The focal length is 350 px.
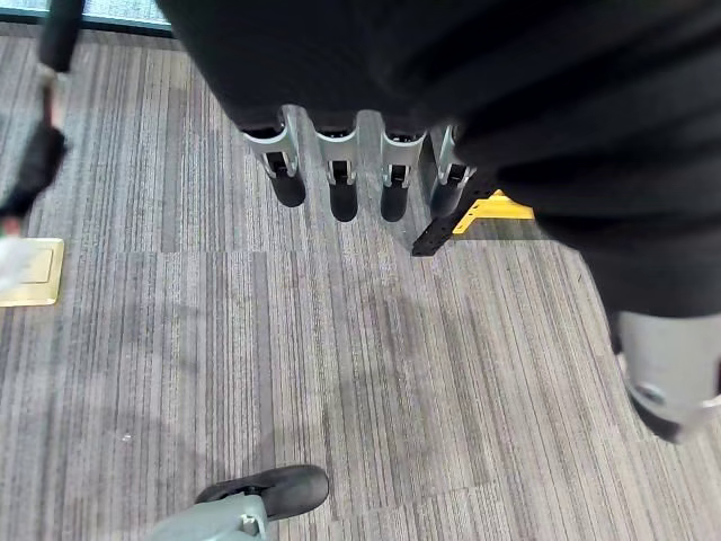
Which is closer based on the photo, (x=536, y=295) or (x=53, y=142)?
(x=53, y=142)

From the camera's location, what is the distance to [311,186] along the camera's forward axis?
2.318 ft

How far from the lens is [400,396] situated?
624 millimetres

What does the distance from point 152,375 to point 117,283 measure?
0.524 feet

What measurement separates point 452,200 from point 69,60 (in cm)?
30.0

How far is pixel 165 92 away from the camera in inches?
26.75

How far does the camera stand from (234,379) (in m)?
0.560

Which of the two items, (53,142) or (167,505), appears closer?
(53,142)

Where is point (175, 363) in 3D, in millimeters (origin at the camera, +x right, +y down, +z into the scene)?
(-300, 111, 546)

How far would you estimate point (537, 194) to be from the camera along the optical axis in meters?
0.067

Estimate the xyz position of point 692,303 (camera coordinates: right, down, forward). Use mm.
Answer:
(50, 2, 55)

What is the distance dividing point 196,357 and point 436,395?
41.4cm

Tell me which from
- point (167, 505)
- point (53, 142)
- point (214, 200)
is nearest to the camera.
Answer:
point (53, 142)

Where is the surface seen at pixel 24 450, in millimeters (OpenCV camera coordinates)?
(-463, 213, 466)

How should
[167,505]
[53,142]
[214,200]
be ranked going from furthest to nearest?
[214,200] → [167,505] → [53,142]

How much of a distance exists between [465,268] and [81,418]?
0.701 meters

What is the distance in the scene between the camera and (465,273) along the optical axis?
745 mm

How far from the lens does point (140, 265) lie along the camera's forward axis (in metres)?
0.575

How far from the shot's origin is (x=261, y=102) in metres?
0.078

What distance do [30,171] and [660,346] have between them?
0.442 m

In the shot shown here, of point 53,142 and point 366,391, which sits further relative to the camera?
point 366,391

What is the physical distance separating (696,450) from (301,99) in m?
1.083

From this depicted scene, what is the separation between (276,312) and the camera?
1.996 feet
